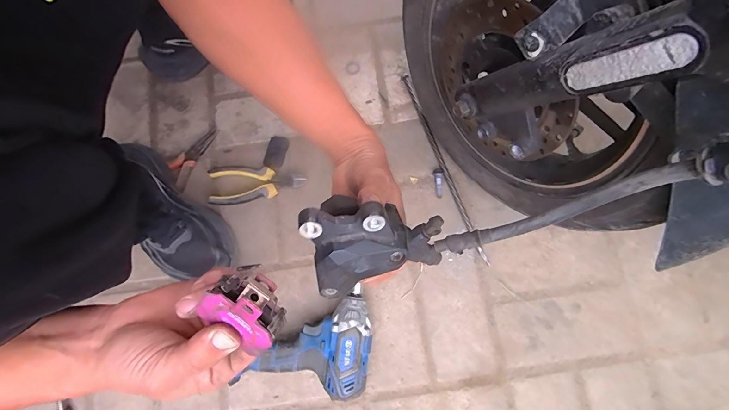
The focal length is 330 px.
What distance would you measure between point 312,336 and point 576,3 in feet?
1.44

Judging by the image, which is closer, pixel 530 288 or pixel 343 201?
pixel 343 201

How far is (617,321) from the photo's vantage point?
462 millimetres

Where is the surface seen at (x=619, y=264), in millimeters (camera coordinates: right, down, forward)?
(374, 87, 477)

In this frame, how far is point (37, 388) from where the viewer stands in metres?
0.22

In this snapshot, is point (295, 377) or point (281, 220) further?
point (281, 220)

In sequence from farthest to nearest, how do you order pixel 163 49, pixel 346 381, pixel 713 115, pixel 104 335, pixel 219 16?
pixel 163 49 → pixel 346 381 → pixel 219 16 → pixel 104 335 → pixel 713 115

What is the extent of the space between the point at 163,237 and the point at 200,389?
0.29 metres

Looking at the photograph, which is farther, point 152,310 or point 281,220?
point 281,220

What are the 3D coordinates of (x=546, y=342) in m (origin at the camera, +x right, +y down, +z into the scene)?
(0.259, 0.196, 0.464)

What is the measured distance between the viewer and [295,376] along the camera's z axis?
1.532ft

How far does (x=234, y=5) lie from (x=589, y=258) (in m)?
0.55

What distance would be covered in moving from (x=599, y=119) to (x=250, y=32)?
33.6cm

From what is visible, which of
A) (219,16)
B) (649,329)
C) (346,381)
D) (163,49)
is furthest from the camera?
(163,49)

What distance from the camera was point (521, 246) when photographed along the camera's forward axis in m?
0.49

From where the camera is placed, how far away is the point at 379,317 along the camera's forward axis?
480 millimetres

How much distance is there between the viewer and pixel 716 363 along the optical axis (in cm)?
45.1

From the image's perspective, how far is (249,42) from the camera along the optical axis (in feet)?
0.93

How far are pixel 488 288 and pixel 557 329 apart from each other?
10.9 cm

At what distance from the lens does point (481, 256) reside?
488 millimetres

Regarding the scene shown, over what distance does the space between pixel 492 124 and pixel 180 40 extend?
0.49 metres

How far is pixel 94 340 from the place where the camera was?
220 mm

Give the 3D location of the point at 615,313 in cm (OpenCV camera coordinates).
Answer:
(35.9, 15.4, 46.5)
